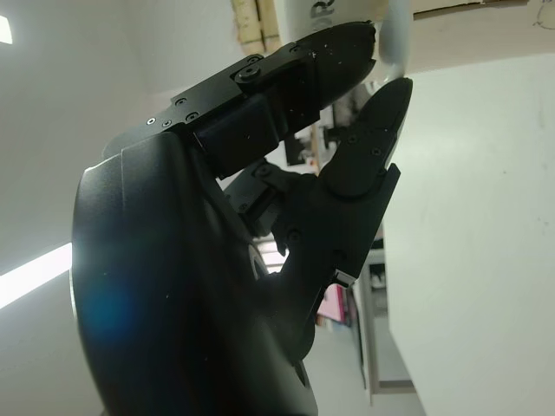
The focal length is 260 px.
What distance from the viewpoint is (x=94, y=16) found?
7.735 ft

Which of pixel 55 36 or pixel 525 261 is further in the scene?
pixel 55 36

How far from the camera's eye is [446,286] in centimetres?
35.5

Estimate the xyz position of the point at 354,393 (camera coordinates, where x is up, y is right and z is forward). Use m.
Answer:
(-1.234, 0.534, 1.639)

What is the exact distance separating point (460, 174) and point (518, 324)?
0.148 metres

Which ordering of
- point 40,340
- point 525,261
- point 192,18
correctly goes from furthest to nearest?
point 192,18
point 40,340
point 525,261

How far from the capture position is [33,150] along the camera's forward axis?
1928 millimetres

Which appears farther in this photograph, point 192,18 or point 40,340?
point 192,18

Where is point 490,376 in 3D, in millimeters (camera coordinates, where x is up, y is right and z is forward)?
(-195, 244, 277)

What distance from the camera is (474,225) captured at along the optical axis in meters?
0.266

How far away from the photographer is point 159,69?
315.8 cm

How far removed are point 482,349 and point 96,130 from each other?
2.953 m

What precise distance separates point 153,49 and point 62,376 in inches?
131.50

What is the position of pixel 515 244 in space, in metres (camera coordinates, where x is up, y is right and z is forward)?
(-0.036, 0.204, 0.211)

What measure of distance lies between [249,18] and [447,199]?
11.178 ft

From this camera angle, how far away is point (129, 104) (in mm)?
2780

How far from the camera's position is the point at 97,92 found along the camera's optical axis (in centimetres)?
241.2

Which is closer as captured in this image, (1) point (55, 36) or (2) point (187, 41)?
(1) point (55, 36)

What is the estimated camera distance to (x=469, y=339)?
314mm

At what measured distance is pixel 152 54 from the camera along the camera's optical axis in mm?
3055

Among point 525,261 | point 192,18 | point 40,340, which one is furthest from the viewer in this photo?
point 192,18

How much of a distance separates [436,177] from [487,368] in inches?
8.89

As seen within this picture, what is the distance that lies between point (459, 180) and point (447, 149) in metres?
0.038
